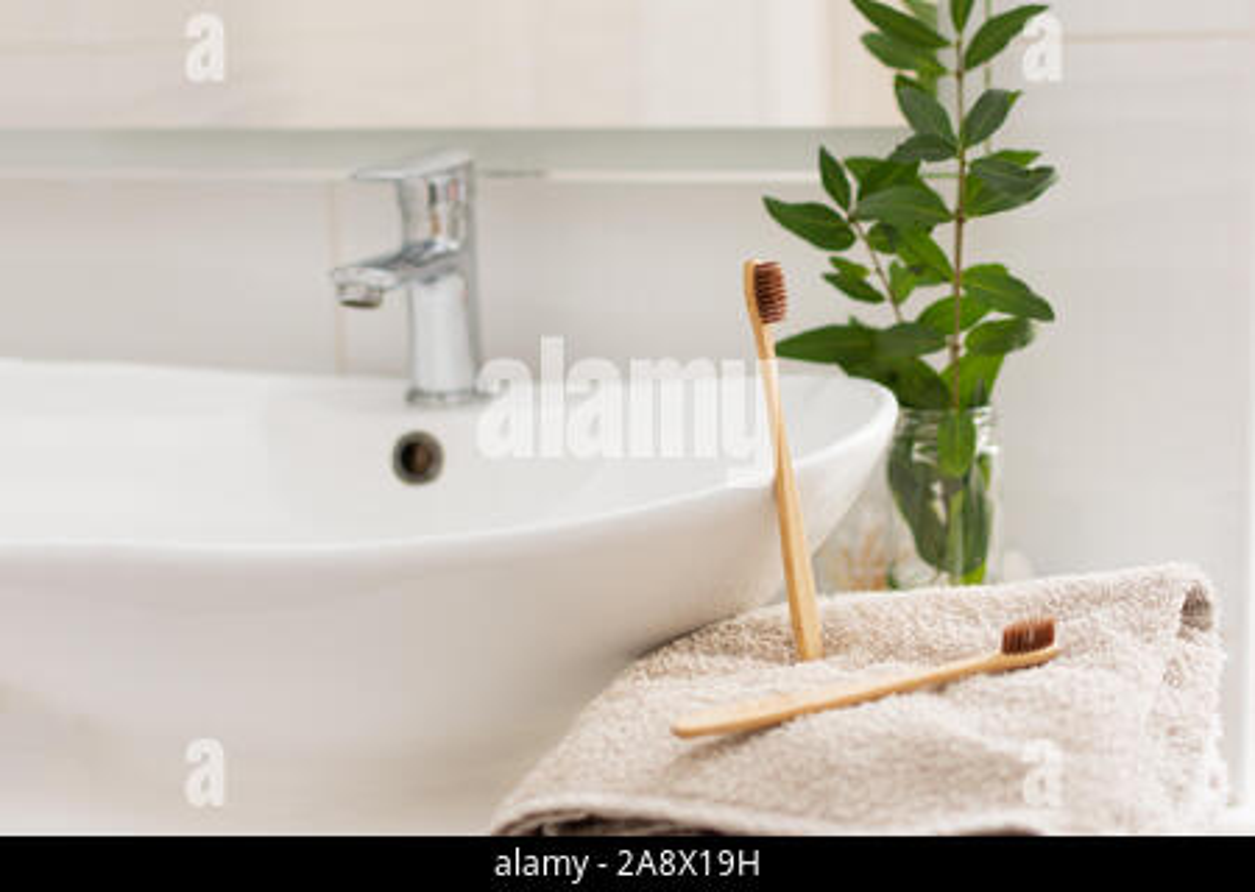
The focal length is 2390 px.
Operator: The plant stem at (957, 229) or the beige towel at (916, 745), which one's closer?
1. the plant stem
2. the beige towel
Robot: 2
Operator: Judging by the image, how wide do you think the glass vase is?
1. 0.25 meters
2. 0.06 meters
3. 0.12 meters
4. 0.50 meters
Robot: 2
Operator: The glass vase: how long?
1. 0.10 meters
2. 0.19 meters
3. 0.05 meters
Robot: 1
